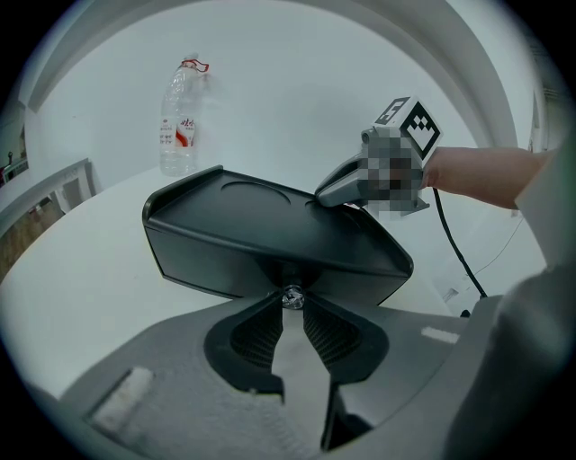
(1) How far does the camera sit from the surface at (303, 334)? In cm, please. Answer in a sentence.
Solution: From the lens, the surface at (303, 334) is about 11.3 cm away.
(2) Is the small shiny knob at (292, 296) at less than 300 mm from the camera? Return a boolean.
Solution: True
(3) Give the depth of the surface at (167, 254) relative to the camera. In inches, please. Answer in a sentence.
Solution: Relative to the camera, the surface at (167, 254) sits at a depth of 4.1 in.
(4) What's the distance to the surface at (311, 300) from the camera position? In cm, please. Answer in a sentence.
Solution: The surface at (311, 300) is at a depth of 9.7 cm.
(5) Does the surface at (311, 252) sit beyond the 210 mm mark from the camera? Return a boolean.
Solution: False
